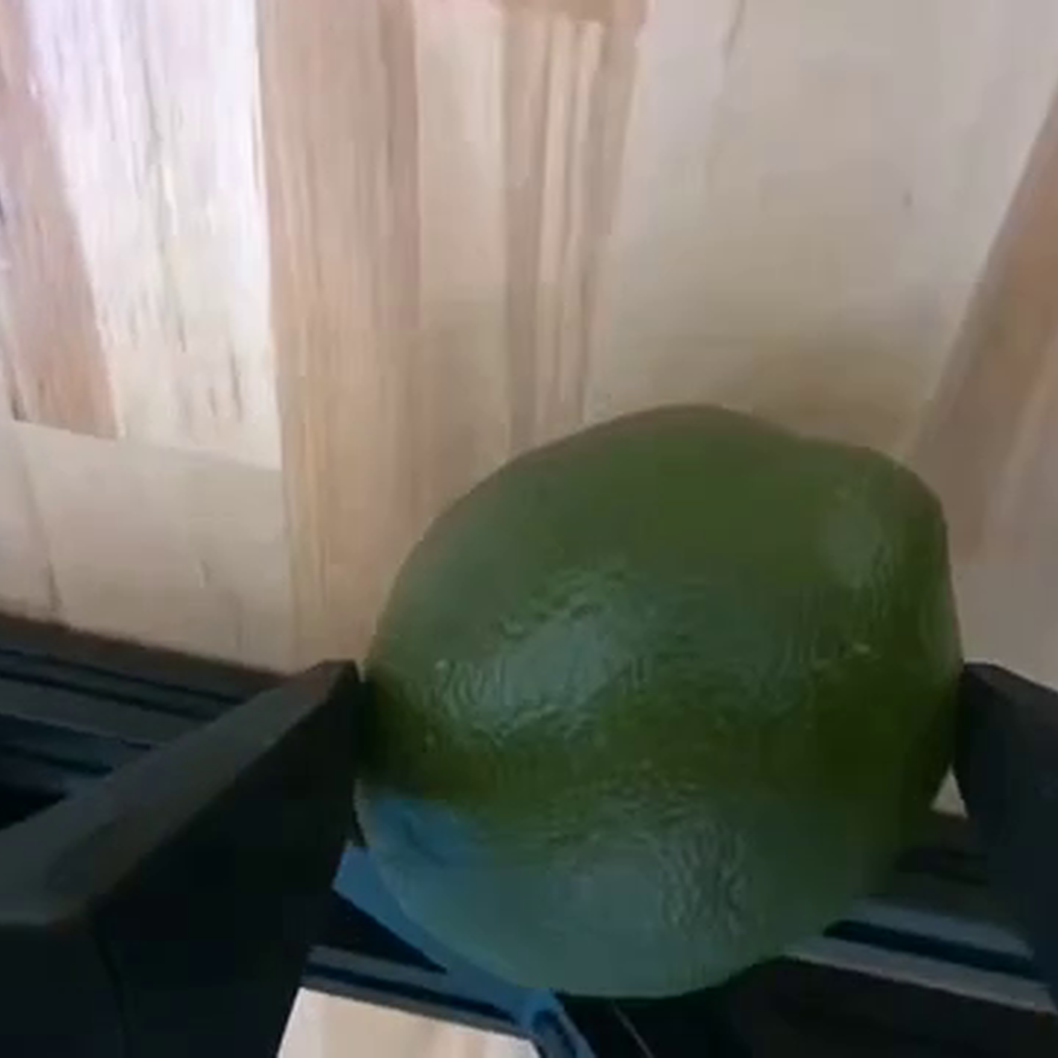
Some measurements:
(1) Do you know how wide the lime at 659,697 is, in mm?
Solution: I'd say 60 mm.
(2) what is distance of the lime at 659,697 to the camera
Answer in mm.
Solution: 86 mm.
